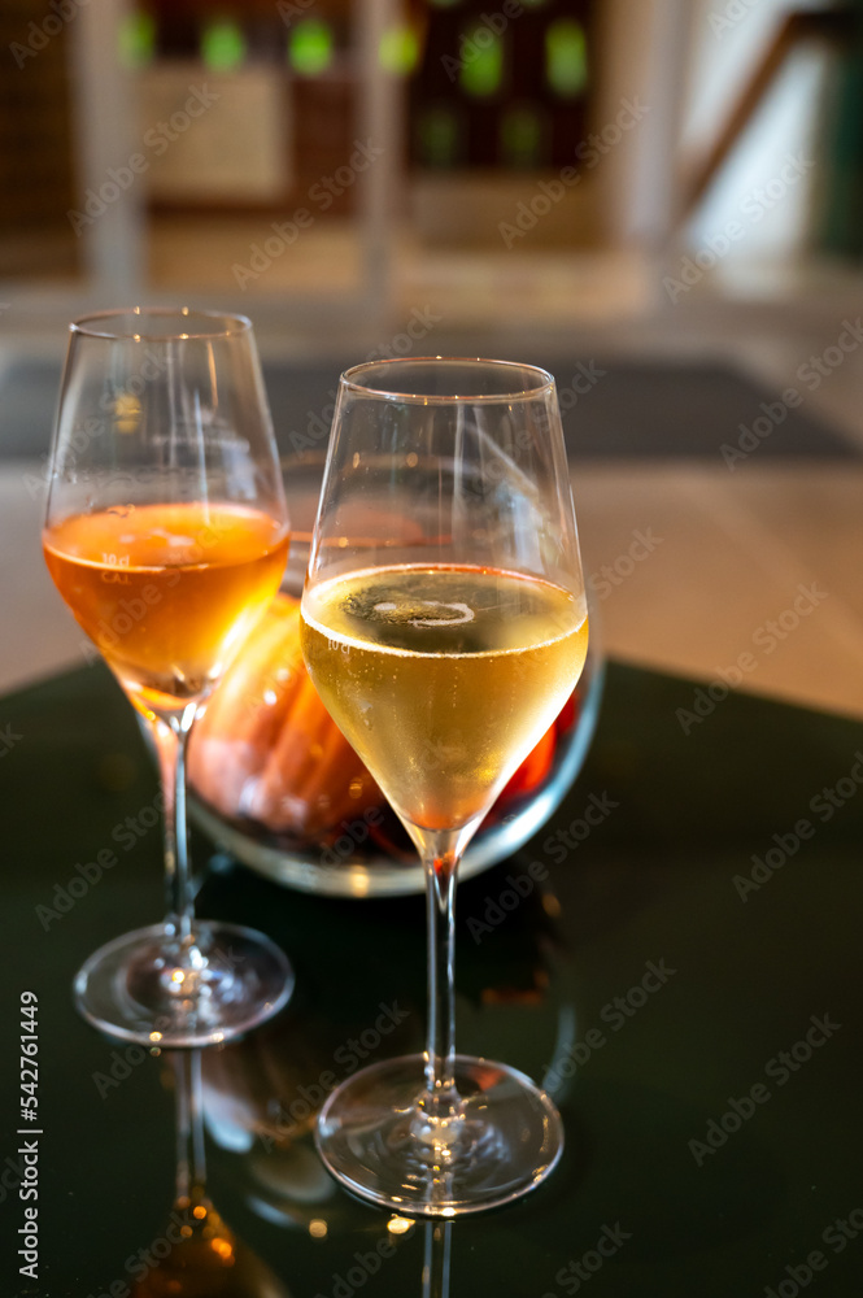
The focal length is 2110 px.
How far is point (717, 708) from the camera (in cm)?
83.1
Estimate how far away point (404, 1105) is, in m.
0.60
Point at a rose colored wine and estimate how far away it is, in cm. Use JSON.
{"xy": [168, 588], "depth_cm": 63.4}
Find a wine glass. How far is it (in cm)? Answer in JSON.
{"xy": [444, 714], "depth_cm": 55.7}
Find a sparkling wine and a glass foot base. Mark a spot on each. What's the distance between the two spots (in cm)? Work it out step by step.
Sparkling wine: pixel (443, 676), depth ≈ 55.0 cm
Glass foot base: pixel (432, 1146), depth ≈ 58.5 cm
Difference in the image plane ≈ 13.1 cm
Depth difference = 58.5 − 55.0 = 3.5 cm
Distance = √(difference in the image plane² + depth difference²) = √(13.1² + 3.5²) = 13.6 cm
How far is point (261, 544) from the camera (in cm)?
64.1
